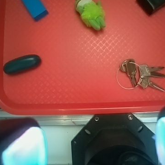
The longest side of the plastic pickle seen at (21, 64) is approximately 7 centimetres.
The estimated depth of the fuzzy green plush toy seen at (90, 12) from the camera is 26 centimetres.
The red tray seen at (96, 102) has a depth from the camera of 29 centimetres.
